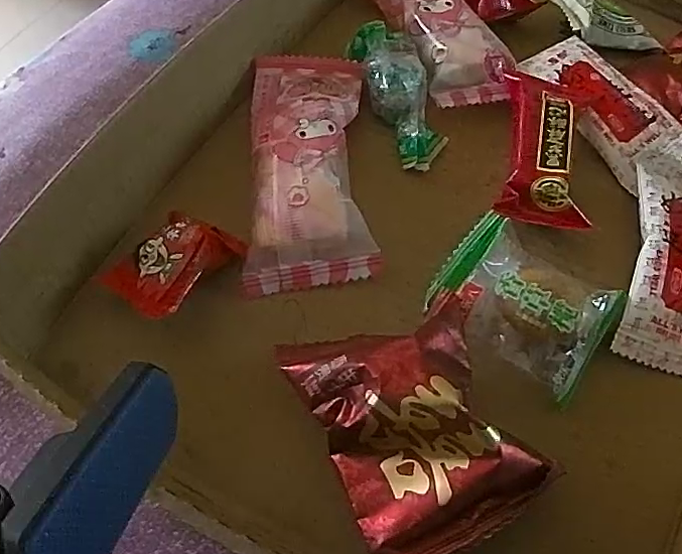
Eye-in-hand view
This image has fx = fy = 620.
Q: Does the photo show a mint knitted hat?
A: no
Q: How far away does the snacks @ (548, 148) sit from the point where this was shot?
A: 18.7cm
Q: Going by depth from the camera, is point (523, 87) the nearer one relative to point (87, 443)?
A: no
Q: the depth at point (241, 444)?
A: 16.3cm
